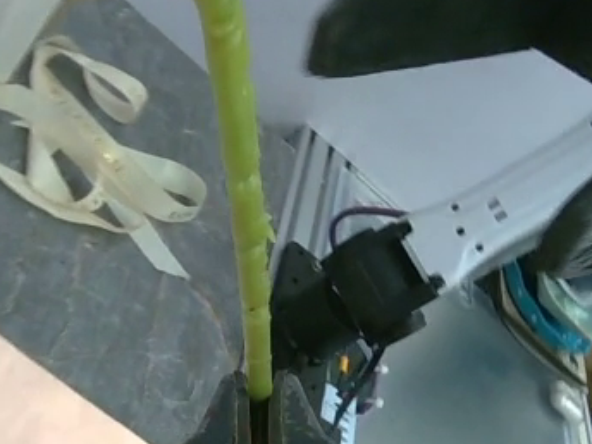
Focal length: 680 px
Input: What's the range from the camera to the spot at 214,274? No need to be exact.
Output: Its depth is about 58cm.
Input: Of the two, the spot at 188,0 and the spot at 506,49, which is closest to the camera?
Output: The spot at 506,49, it seems.
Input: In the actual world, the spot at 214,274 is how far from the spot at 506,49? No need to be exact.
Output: About 43cm, straight-line.
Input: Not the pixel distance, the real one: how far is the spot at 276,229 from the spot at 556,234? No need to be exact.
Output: Looks like 58cm.
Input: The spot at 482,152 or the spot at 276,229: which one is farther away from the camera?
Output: It would be the spot at 482,152.
